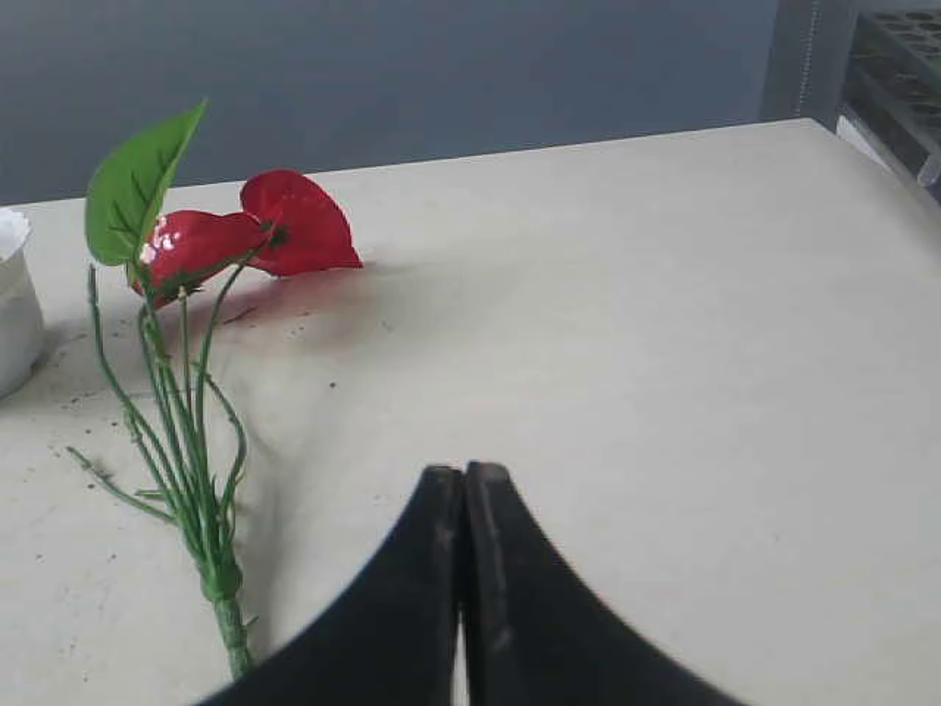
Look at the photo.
Does the flower located at column 312, row 241 appear on the left or right relative to the tool tip? -> left
From the tips of the fingers, how far forward along the approach axis is the flower located at column 312, row 241 (mm)? -> around 415 mm
